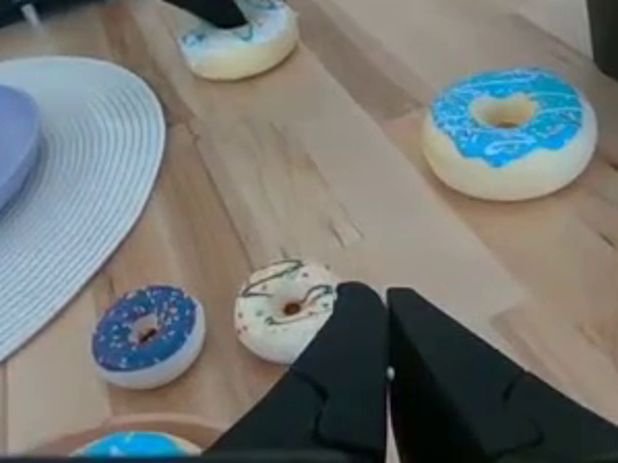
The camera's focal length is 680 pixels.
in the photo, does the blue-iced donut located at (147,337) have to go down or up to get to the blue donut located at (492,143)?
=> up
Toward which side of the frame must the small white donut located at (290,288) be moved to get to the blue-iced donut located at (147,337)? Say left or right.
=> left
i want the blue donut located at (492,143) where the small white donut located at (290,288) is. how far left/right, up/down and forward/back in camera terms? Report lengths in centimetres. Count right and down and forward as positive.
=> (-9.0, 6.2, -2.0)
